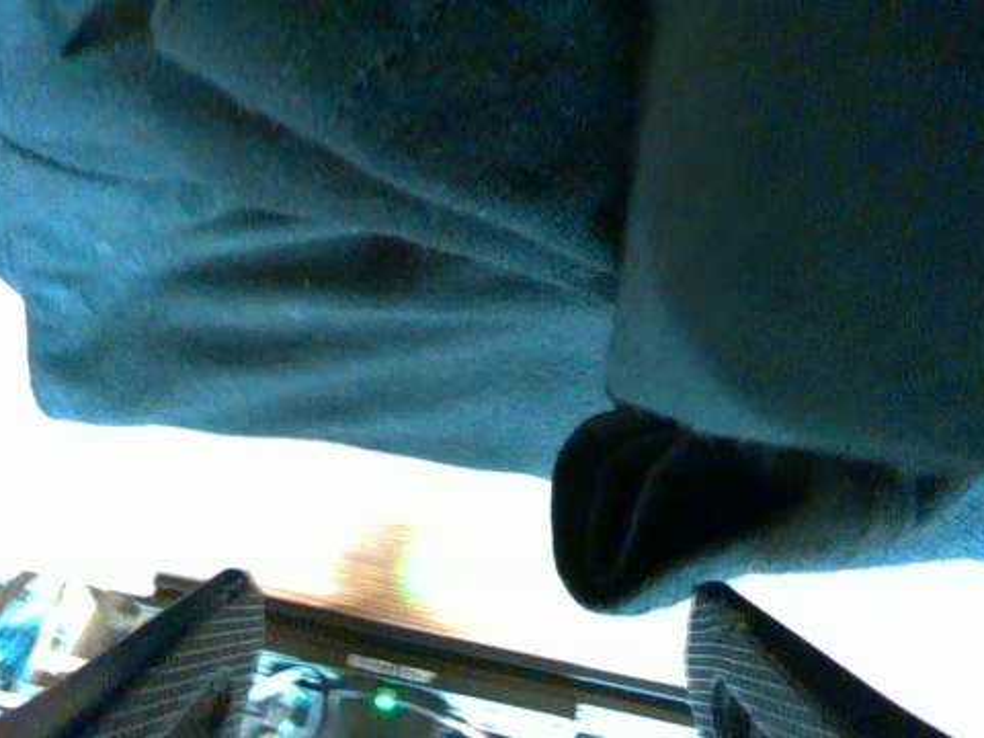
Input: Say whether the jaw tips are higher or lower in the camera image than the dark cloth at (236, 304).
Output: lower
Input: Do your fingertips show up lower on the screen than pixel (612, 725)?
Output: no
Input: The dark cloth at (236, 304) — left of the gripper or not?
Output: yes
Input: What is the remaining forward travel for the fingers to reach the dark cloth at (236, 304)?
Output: around 3.1 in
